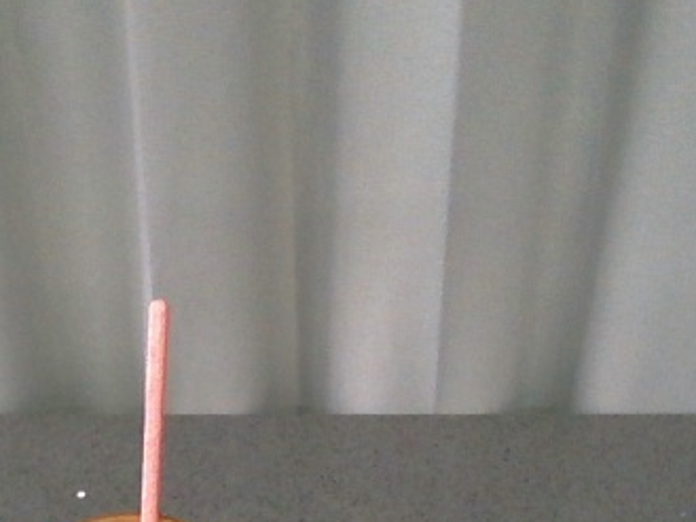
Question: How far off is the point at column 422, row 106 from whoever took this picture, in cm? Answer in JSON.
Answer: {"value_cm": 55}

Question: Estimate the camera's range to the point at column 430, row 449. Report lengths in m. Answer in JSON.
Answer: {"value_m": 0.60}

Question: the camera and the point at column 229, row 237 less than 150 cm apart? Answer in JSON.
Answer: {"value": true}

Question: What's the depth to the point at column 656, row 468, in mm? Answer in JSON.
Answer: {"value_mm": 594}

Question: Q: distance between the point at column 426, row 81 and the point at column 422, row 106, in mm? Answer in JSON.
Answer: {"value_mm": 16}

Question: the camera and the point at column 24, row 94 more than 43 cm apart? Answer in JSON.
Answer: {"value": true}

